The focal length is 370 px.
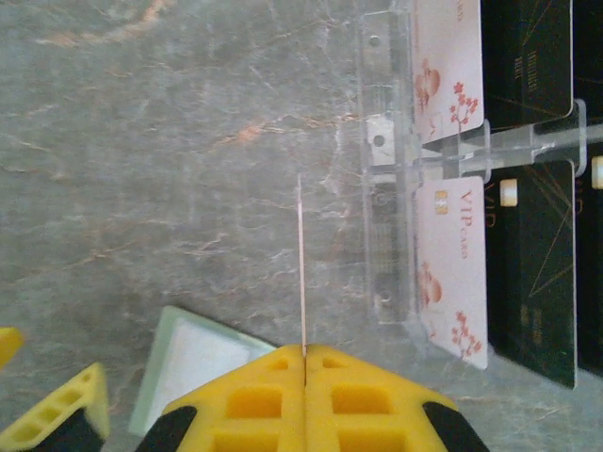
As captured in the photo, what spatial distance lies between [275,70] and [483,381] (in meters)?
0.241

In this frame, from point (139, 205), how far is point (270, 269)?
0.109 meters

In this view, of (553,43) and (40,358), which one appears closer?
(553,43)

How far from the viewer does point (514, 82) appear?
14.5cm

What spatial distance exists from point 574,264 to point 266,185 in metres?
0.176

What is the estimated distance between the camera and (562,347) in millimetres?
137

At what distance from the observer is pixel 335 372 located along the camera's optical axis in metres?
0.075

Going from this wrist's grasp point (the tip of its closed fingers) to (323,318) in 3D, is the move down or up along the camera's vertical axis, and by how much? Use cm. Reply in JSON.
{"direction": "down", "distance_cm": 2.9}

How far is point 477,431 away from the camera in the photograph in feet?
0.762

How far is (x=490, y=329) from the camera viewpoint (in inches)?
6.69

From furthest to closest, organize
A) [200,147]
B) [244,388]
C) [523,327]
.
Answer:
[200,147], [523,327], [244,388]

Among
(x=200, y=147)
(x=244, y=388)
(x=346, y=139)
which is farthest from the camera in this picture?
(x=200, y=147)

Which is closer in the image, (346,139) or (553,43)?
(553,43)

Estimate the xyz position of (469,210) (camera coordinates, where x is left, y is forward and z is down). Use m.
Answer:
(-0.072, 0.162, -0.006)

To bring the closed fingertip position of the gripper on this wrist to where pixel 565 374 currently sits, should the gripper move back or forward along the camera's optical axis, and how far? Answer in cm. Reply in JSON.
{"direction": "forward", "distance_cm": 4.2}

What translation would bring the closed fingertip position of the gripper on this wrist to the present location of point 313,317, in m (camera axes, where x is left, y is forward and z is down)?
(-0.005, 0.156, 0.029)

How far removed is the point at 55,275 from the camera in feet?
0.952

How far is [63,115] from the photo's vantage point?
279 millimetres

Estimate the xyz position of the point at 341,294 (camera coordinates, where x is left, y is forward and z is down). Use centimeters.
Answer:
(-2.4, 24.4, 4.7)

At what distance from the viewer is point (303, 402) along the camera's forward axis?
0.211ft

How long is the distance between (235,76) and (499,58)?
0.165 m

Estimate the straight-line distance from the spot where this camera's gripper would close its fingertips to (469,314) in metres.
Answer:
0.108

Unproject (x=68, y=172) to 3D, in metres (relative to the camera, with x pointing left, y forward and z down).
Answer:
(0.183, 0.282, -0.039)

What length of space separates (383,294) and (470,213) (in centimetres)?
9.4

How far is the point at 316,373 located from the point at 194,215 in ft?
0.681

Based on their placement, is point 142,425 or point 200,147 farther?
point 142,425

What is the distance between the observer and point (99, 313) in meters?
0.284
